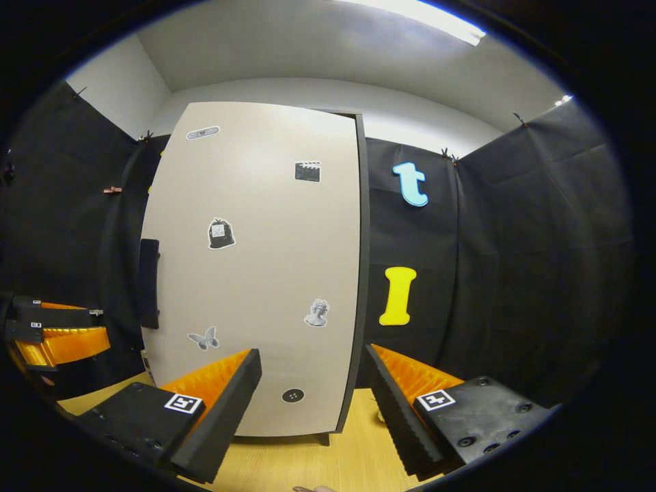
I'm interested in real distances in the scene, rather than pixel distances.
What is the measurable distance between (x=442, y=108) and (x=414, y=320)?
181.0 cm

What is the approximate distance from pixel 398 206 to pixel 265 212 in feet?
2.671

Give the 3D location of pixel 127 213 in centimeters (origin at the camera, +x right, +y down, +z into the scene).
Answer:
(-94.0, -18.6, 69.9)

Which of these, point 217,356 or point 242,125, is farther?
point 242,125

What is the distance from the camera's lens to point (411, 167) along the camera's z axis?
3.404 feet

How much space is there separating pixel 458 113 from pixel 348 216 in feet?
6.337

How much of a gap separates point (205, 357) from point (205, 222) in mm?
233

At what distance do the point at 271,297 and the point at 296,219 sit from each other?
0.135 meters

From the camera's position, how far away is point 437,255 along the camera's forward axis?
98.1cm

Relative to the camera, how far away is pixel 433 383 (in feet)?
0.273

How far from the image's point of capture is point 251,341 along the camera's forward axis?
0.906 ft

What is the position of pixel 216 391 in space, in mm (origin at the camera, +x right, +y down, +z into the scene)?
(-56, 86, 78)

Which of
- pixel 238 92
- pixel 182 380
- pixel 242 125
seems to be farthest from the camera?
pixel 238 92

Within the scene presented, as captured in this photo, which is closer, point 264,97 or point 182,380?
point 182,380

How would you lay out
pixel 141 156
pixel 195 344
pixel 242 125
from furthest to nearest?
pixel 141 156 > pixel 242 125 > pixel 195 344

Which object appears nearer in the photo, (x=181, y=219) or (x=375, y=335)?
(x=181, y=219)

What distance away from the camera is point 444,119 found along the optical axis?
1.239m

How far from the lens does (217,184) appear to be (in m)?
0.296

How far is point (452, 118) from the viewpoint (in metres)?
1.265

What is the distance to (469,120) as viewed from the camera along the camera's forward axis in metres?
1.311

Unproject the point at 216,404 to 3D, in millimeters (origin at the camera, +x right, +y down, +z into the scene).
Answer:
(-50, 85, 67)

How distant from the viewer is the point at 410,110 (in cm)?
119.9

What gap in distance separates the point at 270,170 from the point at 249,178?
36mm
